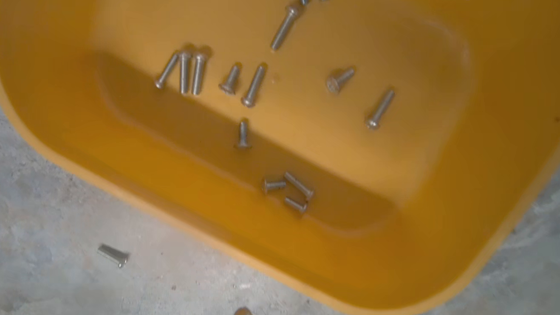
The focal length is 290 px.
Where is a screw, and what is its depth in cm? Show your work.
Pixel: (374, 117)
Opposite edges: (369, 127), (394, 93)
Apparent size = √((394 − 369)² + (127 − 93)²) = 42 px
Real size ≈ 2.5 cm
Depth = focal length × real size ÷ apparent size = 290 × 2.5 ÷ 42 = 17.3 cm
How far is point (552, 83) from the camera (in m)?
0.125
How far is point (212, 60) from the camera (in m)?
0.184
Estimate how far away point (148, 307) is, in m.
0.229
